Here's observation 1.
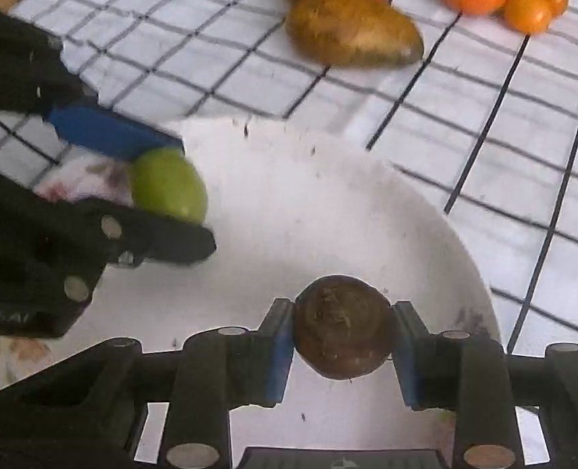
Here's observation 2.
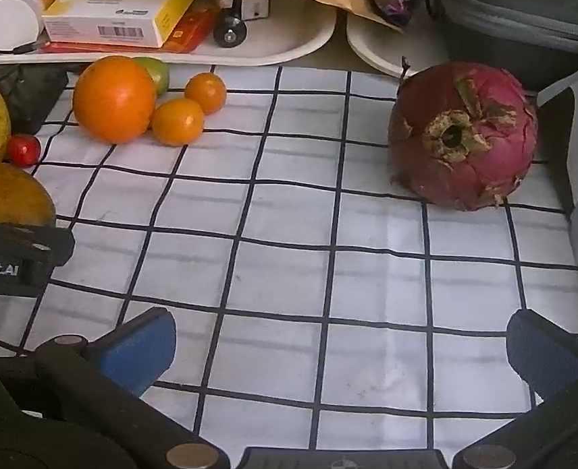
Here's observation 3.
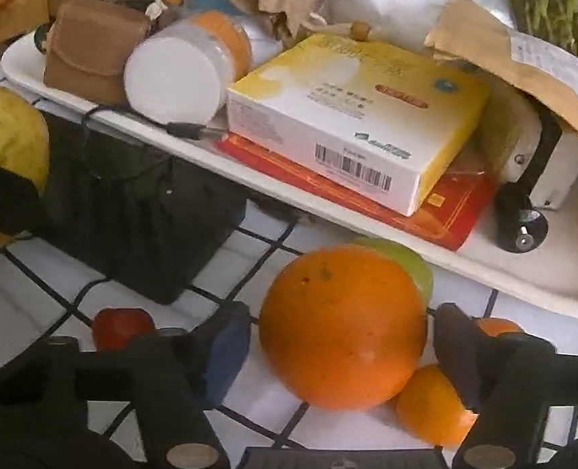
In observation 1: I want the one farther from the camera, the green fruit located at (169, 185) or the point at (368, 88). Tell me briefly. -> Farther: the point at (368, 88)
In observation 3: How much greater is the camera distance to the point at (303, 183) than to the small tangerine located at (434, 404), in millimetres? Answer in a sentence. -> It's 85 millimeters deeper.
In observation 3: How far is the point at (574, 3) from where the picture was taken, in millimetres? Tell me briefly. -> Looks like 248 millimeters.
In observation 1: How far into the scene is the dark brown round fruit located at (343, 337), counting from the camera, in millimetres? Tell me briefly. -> About 130 millimeters from the camera.
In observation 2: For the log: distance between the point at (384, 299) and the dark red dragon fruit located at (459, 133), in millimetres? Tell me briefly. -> Straight line: 82 millimeters.
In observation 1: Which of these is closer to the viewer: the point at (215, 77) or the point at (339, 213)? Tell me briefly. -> The point at (339, 213).
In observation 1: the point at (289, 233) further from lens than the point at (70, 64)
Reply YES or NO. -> NO.
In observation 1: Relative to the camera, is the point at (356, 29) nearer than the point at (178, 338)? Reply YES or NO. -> NO.
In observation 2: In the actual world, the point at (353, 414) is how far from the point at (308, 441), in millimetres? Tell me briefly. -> ~22 millimeters
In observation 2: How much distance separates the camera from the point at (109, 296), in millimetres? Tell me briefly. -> 233 millimeters from the camera.
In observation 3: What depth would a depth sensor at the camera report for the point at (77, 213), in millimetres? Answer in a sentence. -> The depth is 208 millimeters.
